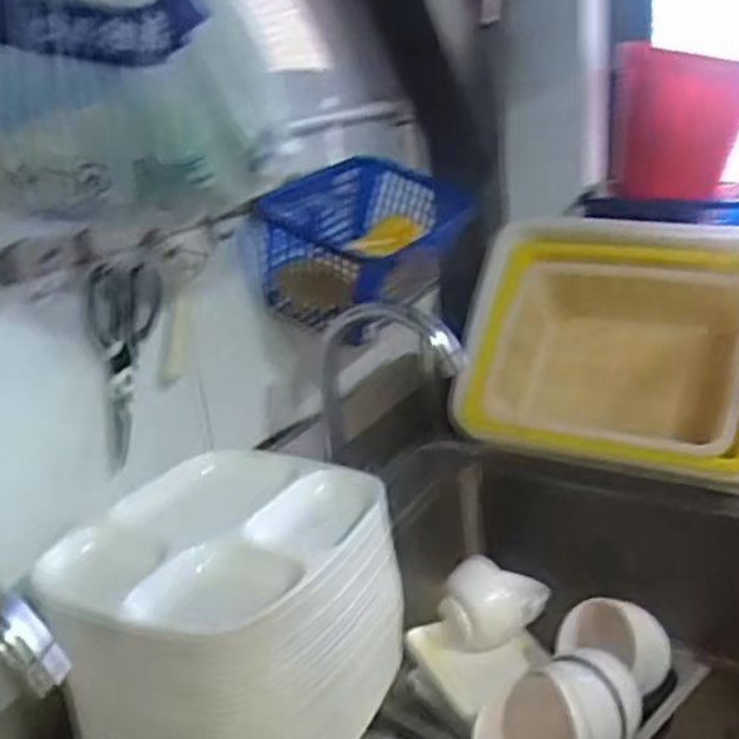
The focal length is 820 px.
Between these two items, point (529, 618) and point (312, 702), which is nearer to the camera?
point (312, 702)

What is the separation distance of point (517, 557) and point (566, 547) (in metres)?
0.07

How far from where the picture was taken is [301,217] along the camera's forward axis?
40.37 inches

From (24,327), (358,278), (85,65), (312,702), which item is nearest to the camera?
(85,65)

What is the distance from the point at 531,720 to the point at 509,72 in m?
0.94

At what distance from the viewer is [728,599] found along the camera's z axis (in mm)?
1088

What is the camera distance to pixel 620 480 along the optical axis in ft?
3.56

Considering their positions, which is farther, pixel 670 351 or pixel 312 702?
pixel 670 351

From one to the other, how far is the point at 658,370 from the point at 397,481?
40.2 cm

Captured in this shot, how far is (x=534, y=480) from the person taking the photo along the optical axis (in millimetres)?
1123

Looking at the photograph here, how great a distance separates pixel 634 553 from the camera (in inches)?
43.28

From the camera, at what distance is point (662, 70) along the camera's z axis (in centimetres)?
108.2

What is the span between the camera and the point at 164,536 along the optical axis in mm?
828

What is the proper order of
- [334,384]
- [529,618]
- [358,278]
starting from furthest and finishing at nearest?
[334,384] > [529,618] > [358,278]

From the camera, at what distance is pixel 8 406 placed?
78.4 cm

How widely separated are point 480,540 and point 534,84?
729 mm

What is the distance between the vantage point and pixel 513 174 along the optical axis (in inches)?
59.50

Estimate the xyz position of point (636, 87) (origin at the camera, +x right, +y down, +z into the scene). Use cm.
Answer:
(36.9, -38.9, 110.6)

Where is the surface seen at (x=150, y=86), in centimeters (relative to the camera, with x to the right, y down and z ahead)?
(-14.7, -19.3, 58.1)

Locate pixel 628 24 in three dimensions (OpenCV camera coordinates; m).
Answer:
(0.415, -0.551, 1.282)

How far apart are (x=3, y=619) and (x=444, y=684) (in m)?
0.61

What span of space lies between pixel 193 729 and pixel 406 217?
2.224 feet

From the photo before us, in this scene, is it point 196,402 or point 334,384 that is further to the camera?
point 334,384
